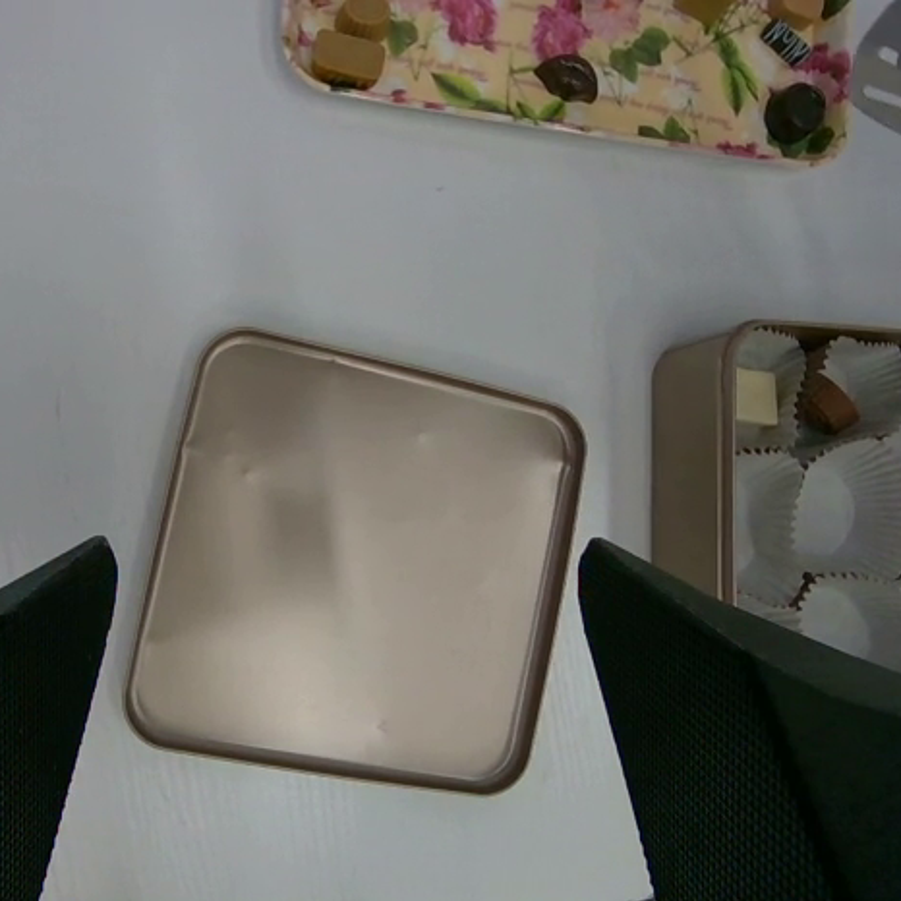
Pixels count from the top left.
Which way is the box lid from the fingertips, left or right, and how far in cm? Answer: 0.2 cm to the right to line up with the box lid.
